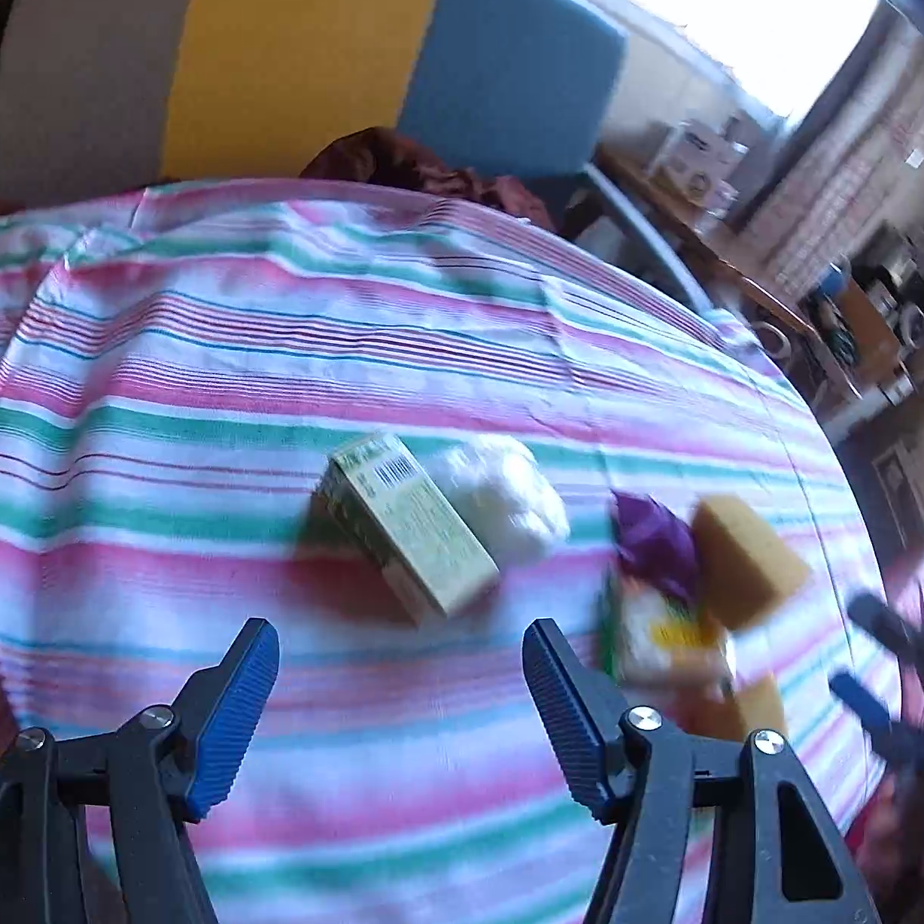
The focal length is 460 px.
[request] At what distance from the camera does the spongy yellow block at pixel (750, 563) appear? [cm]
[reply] Close to 17.9 cm.
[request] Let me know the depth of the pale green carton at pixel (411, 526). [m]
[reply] 0.166 m or so.
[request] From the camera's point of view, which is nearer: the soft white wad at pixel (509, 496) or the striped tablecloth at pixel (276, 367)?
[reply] It's the soft white wad.
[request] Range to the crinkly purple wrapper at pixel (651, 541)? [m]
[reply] That's 0.203 m.
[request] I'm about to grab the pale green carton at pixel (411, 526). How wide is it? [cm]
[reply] About 3.7 cm across.
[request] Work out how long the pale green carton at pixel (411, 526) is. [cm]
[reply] Probably 7.5 cm.
